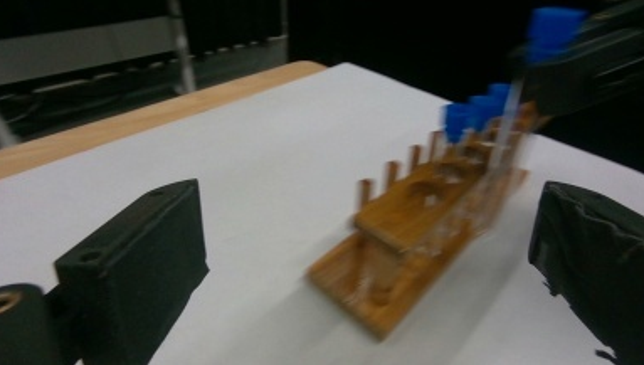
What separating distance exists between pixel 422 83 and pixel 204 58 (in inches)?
64.86

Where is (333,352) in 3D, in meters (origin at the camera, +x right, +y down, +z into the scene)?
(0.007, 0.103, 0.220)

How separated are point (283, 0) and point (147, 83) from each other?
1099 millimetres

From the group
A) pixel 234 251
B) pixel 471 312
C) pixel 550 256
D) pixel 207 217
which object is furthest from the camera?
pixel 207 217

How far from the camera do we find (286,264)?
27.3 centimetres

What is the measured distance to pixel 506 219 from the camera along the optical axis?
32.0cm

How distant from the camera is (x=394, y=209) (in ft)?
0.646

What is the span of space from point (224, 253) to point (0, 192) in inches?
8.46

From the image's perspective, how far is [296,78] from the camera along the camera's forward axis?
0.598 m

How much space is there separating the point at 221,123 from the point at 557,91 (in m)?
0.363

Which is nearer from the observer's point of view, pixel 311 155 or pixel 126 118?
pixel 311 155

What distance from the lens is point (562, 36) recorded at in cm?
13.9

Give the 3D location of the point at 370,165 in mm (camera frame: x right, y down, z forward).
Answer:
(51, -17, 378)

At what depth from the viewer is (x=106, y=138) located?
17.00 inches

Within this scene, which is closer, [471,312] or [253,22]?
[471,312]

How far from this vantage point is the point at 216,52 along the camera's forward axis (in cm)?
234.7

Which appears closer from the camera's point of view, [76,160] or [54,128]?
[76,160]

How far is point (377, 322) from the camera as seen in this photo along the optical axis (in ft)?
0.724

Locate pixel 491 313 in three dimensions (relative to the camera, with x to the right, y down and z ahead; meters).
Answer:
(0.116, 0.089, 0.244)

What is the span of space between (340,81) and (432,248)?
1.158 feet

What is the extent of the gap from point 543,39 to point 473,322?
0.179 meters

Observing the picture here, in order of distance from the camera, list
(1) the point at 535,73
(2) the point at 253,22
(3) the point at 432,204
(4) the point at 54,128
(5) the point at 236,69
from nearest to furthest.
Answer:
1. (1) the point at 535,73
2. (3) the point at 432,204
3. (4) the point at 54,128
4. (5) the point at 236,69
5. (2) the point at 253,22

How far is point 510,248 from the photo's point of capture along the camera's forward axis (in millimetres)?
292
